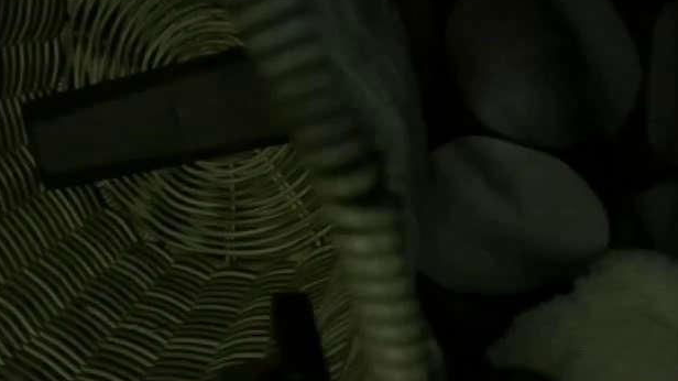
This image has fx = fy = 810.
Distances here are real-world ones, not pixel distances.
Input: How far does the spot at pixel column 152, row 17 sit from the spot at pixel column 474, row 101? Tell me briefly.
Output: About 0.158 m, straight-line.
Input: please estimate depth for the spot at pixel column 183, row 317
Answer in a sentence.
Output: The depth is 0.383 m.
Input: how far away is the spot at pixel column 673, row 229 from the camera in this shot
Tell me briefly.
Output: 0.333 m from the camera.
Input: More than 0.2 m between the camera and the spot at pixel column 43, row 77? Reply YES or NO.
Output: YES
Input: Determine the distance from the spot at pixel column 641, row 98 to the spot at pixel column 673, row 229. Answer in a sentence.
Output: The distance is about 0.053 m.
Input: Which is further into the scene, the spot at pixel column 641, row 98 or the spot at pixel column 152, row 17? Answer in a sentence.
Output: It's the spot at pixel column 152, row 17.
